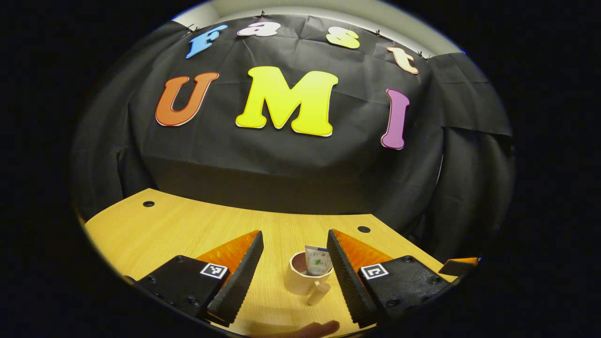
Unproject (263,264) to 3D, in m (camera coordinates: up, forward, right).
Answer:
(-0.228, 0.264, -0.073)

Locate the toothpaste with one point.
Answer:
(318, 260)

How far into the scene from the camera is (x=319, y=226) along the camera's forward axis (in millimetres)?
477

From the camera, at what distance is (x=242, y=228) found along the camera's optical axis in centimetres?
38.9

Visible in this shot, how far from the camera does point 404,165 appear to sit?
54.4 centimetres

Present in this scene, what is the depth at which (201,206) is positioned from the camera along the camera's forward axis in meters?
0.446

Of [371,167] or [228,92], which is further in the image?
[371,167]

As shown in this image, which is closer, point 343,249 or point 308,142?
point 343,249

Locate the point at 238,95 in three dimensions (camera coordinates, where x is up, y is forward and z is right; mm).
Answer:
(313, 441, -209)

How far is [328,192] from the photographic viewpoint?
56.6 cm

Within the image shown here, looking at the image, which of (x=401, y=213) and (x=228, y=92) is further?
(x=401, y=213)

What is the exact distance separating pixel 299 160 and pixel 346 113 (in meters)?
0.273

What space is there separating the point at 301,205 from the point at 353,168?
0.834ft

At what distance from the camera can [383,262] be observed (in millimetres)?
65

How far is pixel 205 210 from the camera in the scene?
0.432 meters

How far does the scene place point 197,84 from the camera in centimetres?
39.5

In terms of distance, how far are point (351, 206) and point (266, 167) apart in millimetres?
390

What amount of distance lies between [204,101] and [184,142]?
0.612 ft
